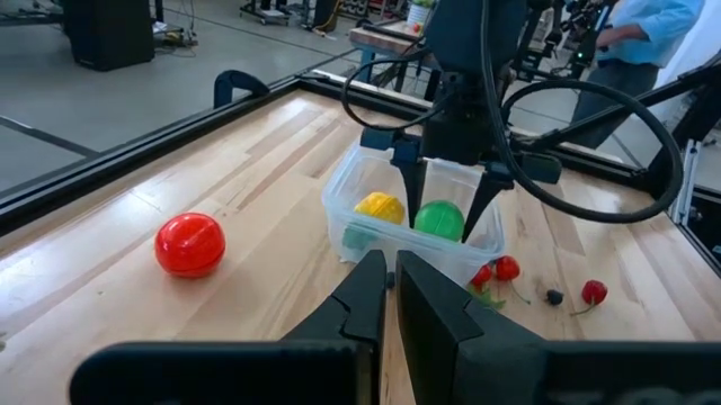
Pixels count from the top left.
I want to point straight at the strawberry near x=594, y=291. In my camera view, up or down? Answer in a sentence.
In image space, the end effector points at the strawberry near x=594, y=291 after moving down.
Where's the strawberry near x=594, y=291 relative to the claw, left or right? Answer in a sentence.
Horizontally, the strawberry near x=594, y=291 is offset from the gripper to the right.
